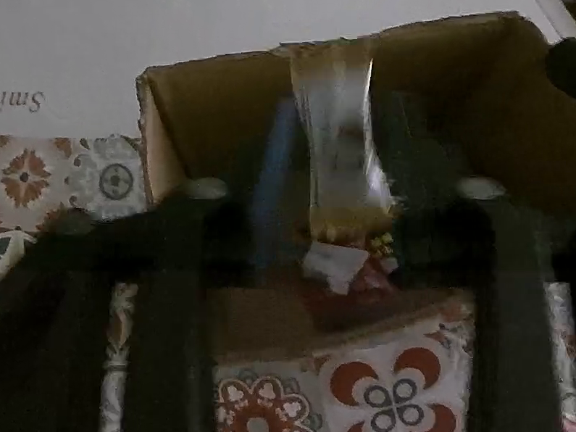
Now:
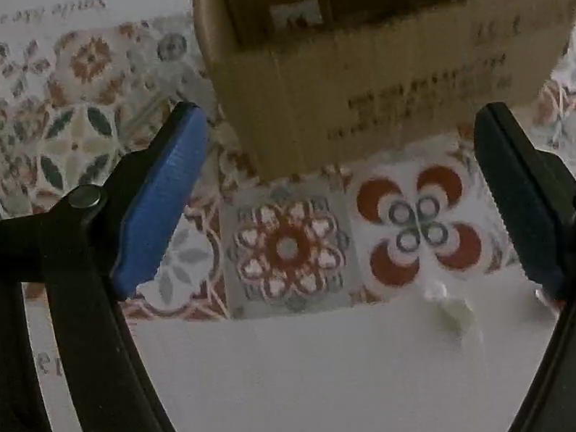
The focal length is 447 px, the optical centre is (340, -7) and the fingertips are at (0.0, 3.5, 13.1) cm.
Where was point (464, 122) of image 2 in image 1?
[447, 306]
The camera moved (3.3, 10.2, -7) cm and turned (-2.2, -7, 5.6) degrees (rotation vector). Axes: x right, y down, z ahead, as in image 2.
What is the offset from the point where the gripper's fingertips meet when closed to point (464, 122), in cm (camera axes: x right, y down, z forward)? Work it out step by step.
Match in image 1: (447, 306)
Lens distortion: too large to triangulate
Estimated depth ≈ 31.3 cm
Right of the camera ≈ 9.2 cm
Down from the camera ≈ 9.6 cm
Offset = (right, down, depth) - fingertips = (9.2, 9.6, 31.3) - (0.0, 3.5, 13.1) = (9.2, 6.1, 18.2) cm
Between the fingers? no
